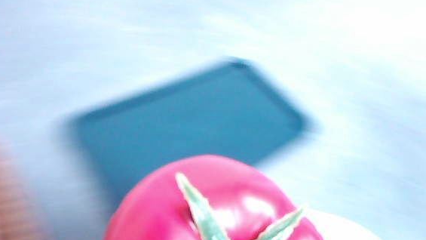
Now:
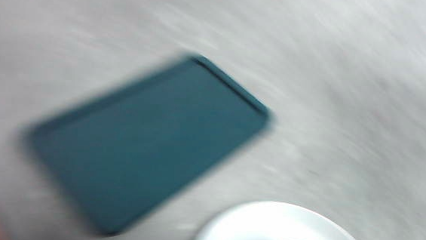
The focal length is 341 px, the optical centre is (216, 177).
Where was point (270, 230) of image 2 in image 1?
hidden
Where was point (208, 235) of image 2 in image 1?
hidden
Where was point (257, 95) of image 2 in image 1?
[296, 104]
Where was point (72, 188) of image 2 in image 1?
[113, 180]
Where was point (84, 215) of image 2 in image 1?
hidden
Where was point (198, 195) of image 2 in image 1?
hidden
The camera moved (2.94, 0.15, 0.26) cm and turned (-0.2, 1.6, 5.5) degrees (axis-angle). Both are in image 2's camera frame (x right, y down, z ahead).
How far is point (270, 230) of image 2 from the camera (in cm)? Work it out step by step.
Match in image 1: hidden, so can't triangulate
Estimated depth: about 35.1 cm
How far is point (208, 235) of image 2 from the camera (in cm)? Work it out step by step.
Match in image 1: hidden, so can't triangulate
Estimated depth: about 32.8 cm
